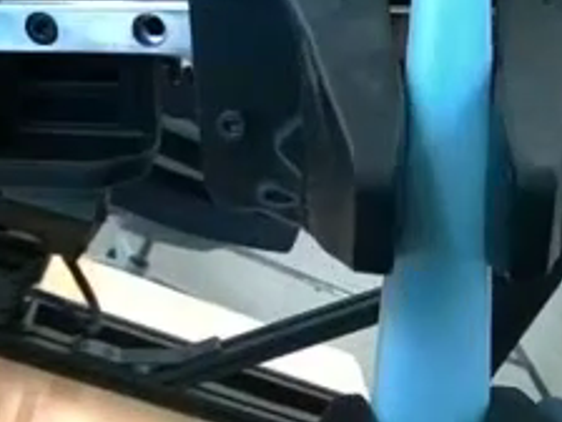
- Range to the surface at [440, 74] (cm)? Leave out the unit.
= 9.6
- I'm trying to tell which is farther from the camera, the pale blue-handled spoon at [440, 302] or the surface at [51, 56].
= surface at [51, 56]
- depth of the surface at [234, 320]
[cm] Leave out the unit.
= 79.9
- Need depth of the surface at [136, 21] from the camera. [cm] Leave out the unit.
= 15.1
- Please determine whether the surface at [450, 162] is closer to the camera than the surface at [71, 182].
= yes
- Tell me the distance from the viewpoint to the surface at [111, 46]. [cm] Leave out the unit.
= 15.3
